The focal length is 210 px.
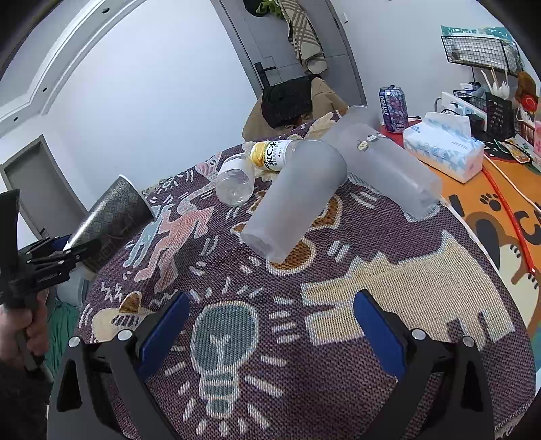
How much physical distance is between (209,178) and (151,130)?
5.221 ft

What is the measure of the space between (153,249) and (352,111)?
478 millimetres

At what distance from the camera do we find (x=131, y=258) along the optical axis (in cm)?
38.2

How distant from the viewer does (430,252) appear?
163mm

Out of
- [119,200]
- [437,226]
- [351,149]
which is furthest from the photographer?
[351,149]

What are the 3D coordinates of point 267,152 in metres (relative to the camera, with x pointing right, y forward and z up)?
(-0.006, 0.373, 0.150)

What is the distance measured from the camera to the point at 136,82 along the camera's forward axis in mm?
1208

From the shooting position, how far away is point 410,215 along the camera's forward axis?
208mm

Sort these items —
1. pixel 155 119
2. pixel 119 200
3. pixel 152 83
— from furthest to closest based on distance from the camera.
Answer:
pixel 155 119, pixel 152 83, pixel 119 200

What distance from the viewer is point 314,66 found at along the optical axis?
1.15 meters

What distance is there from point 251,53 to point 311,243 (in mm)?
1696

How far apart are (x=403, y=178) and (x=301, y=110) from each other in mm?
810

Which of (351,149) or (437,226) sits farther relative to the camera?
(351,149)

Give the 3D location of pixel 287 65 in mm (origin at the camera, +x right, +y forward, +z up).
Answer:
(134, 1241, 1306)

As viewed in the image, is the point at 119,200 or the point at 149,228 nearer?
the point at 119,200

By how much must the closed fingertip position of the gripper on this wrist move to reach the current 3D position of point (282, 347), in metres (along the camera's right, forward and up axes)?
(0.009, 0.029, -0.063)

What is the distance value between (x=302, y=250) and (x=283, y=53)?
5.558 ft

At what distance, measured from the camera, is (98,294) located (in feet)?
0.99

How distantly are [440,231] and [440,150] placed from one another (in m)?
0.15

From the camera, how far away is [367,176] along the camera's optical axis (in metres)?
0.25

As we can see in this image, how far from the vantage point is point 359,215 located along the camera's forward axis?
0.24 m

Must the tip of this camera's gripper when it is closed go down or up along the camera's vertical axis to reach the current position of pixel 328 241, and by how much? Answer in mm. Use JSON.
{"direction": "up", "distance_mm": 25}

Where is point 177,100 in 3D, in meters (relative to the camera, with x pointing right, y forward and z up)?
(-0.806, 1.397, 1.132)

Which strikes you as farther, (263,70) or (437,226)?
(263,70)

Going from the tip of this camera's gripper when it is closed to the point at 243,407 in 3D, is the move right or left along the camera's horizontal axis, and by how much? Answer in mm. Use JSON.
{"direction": "left", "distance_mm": 23}

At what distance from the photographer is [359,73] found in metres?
1.23

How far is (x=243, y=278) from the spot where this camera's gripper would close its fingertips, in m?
0.11
